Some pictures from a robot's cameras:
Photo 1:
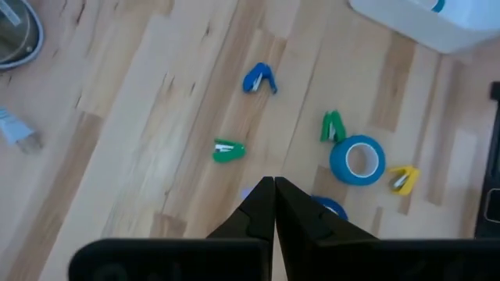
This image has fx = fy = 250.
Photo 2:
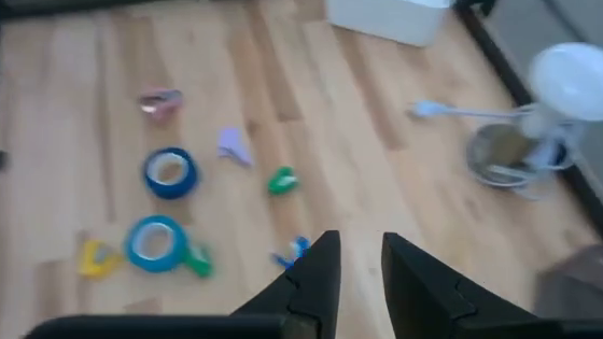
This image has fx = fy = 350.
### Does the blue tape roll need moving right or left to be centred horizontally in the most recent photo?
right

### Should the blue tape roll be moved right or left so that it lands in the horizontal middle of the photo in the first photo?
left

